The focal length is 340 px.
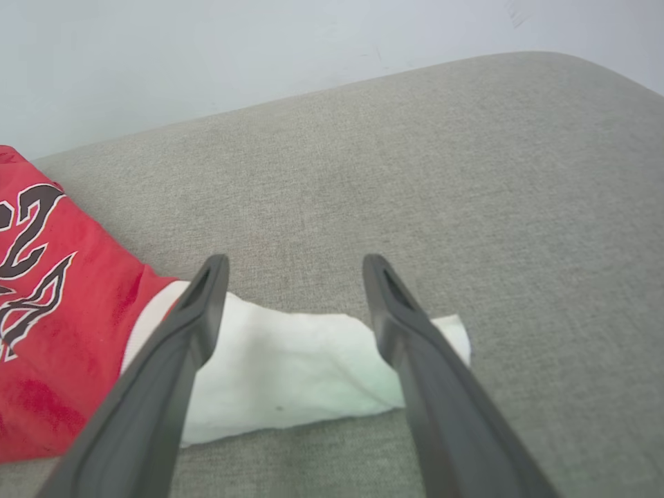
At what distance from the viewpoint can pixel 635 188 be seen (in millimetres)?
211

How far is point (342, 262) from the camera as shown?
18.8cm

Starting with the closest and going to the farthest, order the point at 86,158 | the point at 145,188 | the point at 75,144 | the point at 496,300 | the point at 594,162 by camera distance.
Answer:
the point at 496,300
the point at 594,162
the point at 145,188
the point at 86,158
the point at 75,144

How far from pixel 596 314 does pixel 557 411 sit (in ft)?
0.170

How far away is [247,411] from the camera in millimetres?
123

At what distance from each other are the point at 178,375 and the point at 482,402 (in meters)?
0.060

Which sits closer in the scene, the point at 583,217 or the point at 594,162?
the point at 583,217

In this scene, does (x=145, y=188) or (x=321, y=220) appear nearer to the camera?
(x=321, y=220)

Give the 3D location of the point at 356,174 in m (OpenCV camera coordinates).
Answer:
(0.017, -0.053, 0.240)

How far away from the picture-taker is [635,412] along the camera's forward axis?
136 mm

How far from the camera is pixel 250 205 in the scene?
22.9 centimetres

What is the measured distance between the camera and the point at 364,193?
22.5 cm

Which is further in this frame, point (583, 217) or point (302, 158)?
point (302, 158)

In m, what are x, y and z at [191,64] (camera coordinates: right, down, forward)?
(-0.216, -0.285, 0.490)

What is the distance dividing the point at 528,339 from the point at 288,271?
0.385ft

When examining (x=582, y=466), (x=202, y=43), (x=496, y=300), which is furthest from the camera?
(x=202, y=43)

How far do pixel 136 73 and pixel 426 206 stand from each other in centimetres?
51.5

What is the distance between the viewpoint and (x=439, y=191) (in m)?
0.222

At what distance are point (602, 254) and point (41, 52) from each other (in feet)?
2.272

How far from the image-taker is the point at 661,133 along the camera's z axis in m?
0.250

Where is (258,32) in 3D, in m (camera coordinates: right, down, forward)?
(-0.108, -0.320, 0.478)

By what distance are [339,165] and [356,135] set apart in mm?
43

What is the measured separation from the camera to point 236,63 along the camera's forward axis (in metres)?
0.501
